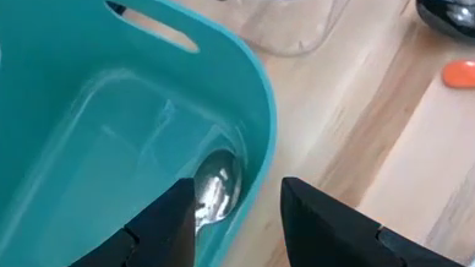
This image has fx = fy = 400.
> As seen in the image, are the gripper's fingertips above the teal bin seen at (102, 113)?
no
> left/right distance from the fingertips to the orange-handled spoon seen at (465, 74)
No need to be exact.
16 centimeters to the right
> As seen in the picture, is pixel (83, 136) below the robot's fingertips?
no
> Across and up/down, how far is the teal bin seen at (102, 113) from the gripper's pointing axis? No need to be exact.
9 centimeters to the left, 4 centimeters down
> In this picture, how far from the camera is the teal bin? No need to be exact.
about 30 centimeters
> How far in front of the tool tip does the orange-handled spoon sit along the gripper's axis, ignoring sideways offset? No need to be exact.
about 15 centimeters
